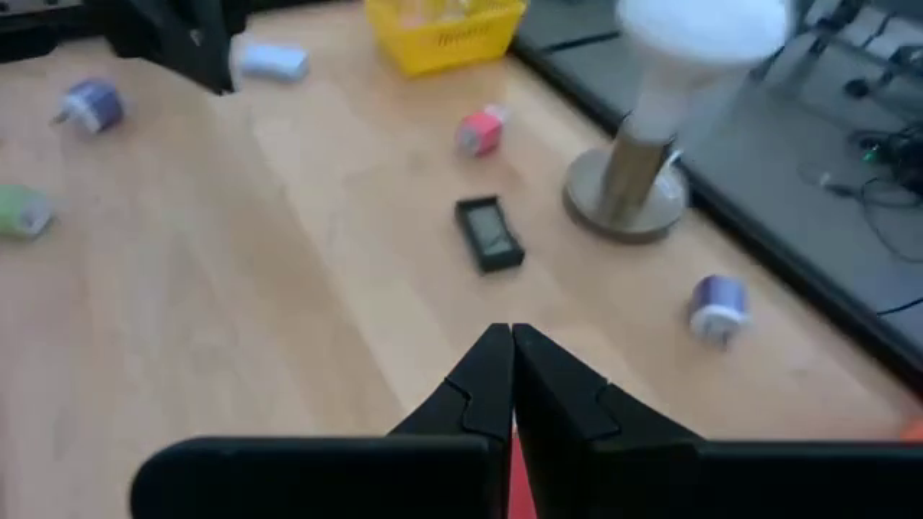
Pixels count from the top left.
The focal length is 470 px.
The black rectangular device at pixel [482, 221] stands 16 mm high.
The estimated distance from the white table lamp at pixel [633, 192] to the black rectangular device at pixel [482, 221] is 121 mm.
